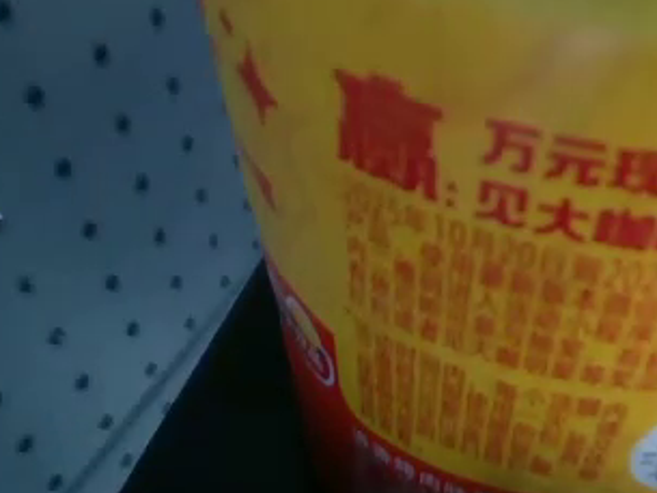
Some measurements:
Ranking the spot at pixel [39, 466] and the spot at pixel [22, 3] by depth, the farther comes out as the spot at pixel [39, 466].
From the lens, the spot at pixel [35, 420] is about 25.6cm away.
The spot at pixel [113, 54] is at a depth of 24.5cm.
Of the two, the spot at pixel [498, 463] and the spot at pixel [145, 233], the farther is the spot at pixel [145, 233].
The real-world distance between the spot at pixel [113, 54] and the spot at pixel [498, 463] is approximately 22.1cm.
